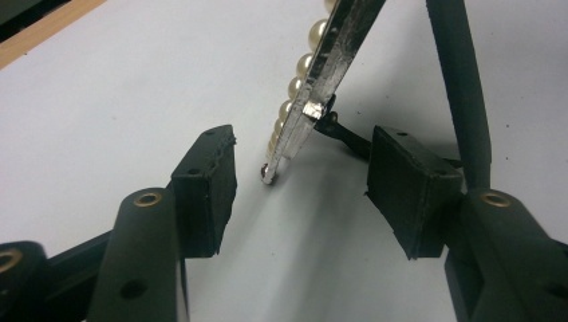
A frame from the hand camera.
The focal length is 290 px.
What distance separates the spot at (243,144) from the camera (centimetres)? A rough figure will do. Roughly 18 centimetres from the viewpoint.
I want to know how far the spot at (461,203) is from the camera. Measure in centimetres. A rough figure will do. It's about 8 centimetres away.
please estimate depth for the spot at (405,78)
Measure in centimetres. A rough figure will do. That's 21 centimetres.
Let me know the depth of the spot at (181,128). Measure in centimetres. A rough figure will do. The depth is 20 centimetres.
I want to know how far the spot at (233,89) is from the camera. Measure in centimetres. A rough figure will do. About 22 centimetres from the camera.
